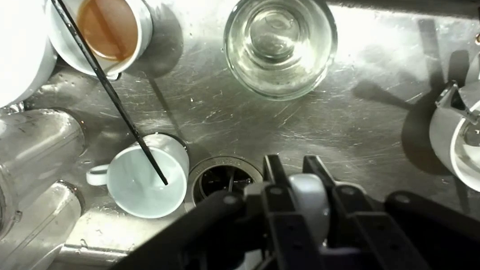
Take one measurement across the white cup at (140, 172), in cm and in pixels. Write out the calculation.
Real size ≈ 8.8 cm
Opposite edges: (126, 148), (166, 215)
Apparent size = √((166 - 126)² + (215 - 148)²) = 78 px
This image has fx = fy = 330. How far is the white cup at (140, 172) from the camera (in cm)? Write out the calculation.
Distance from the camera = focal length × real size / apparent size = 330 × 8.8 / 78 = 37.2 cm
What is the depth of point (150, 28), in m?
0.346
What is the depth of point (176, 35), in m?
0.368
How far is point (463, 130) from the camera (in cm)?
35.3
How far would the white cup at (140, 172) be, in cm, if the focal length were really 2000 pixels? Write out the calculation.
Distance from the camera = focal length × real size / apparent size = 2000 × 8.8 / 78 = 225.6 cm
